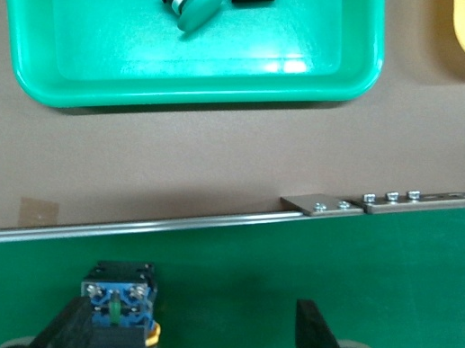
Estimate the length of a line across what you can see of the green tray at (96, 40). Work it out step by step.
Real size: about 25.3 cm
Opposite edges: (10, 35), (383, 35)
Size in the image = 383 - 10 = 373 px
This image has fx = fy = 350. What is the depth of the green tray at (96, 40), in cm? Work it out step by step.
Depth = focal length * real size / size in the image = 350 * 25.3 / 373 = 23.7 cm
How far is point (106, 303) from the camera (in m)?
0.167
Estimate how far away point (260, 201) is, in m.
0.272
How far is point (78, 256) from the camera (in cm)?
19.9
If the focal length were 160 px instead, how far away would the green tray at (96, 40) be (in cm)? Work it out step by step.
Depth = focal length * real size / size in the image = 160 * 25.3 / 373 = 10.9 cm
